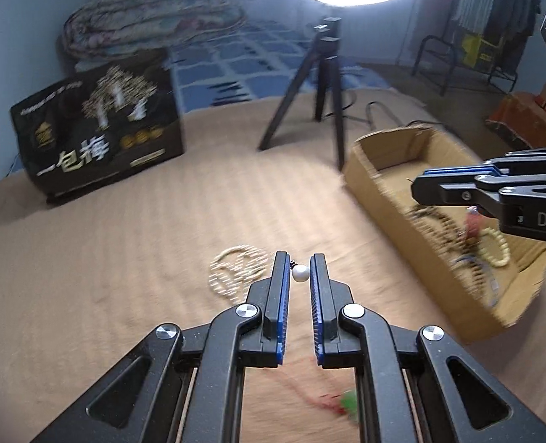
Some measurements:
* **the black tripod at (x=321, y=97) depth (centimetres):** 35.9
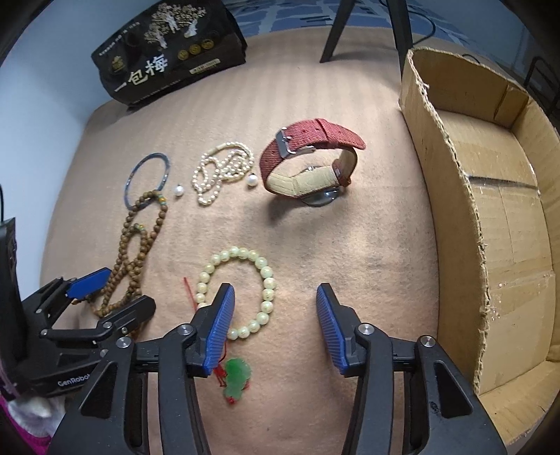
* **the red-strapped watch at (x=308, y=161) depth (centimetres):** 15.5
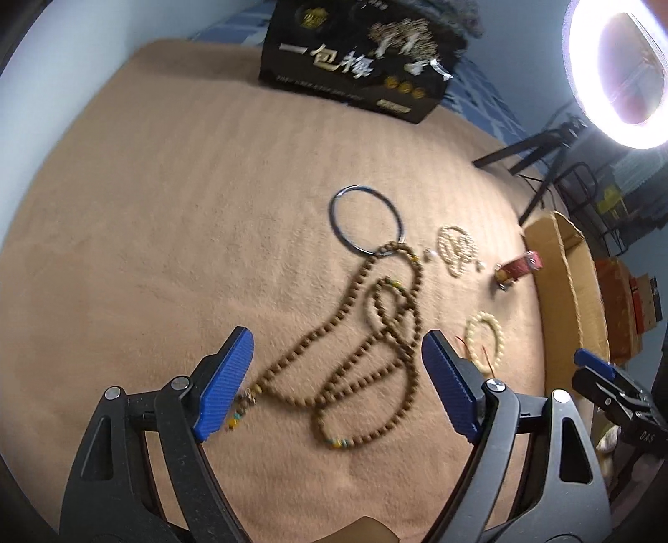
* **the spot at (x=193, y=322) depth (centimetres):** 14.6
